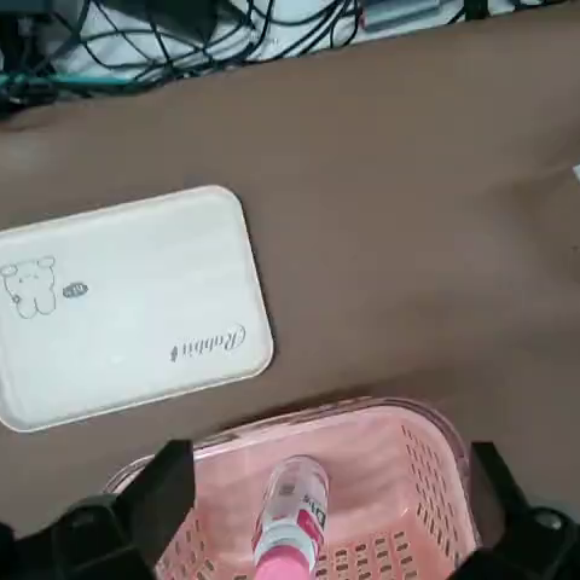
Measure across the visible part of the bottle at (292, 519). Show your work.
Physical size: about 5.6 cm
Edge pixels: (261, 514), (325, 525)
Size in pixels = sqrt((325 - 261)^2 + (525 - 514)^2) = 65 px
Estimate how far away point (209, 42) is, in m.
0.54
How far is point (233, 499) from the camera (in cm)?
52.2
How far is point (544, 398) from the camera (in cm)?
55.2
